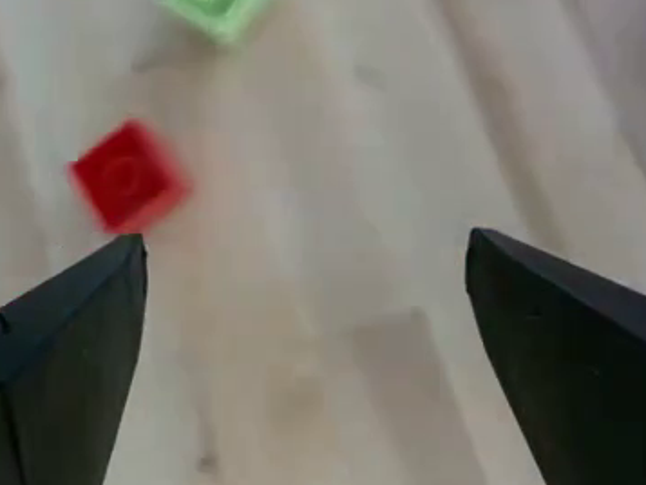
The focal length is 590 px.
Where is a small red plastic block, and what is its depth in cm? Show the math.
Location: (127, 178)
Endpoints: (100, 143), (156, 218)
Size in the image = √((156 - 100)² + (218 - 143)²) = 94 px
Actual size ≈ 3.5 cm
Depth = focal length · actual size / size in the image = 590 · 3.5 / 94 = 22.0 cm
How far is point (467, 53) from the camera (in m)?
0.22
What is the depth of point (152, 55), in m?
0.24
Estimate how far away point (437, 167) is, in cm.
21.5
